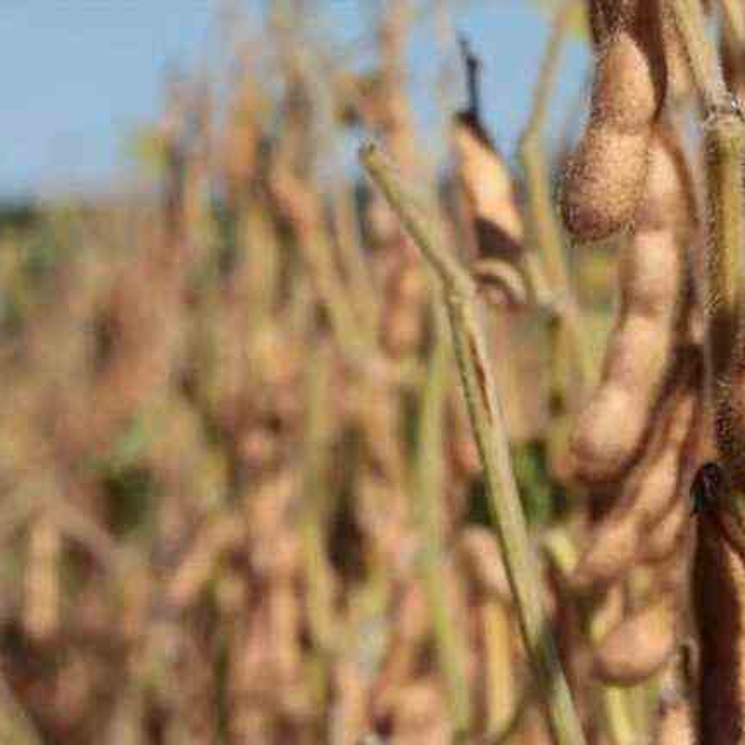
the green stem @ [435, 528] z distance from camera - 55.1 cm
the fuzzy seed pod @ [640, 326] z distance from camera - 45.6 cm
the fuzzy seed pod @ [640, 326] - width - 0.9 cm
